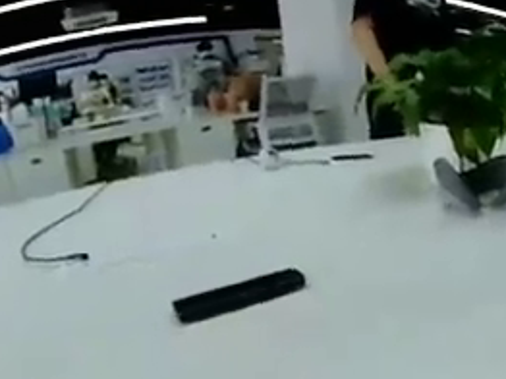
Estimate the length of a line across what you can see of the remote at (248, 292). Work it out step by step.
Physical size ≈ 15.1 cm
Opposite edges: (174, 314), (304, 277)
Size in the image = sqrt((304 - 174)^2 + (314 - 277)^2) = 135 px
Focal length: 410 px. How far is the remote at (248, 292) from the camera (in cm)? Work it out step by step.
Depth = focal length * physical size / size in the image = 410 * 15.1 / 135 = 45.9 cm
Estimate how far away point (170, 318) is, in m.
0.427
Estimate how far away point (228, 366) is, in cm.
34.1
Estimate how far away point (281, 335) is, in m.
0.377
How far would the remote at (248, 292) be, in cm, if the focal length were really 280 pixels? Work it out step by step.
Depth = focal length * physical size / size in the image = 280 * 15.1 / 135 = 31.3 cm
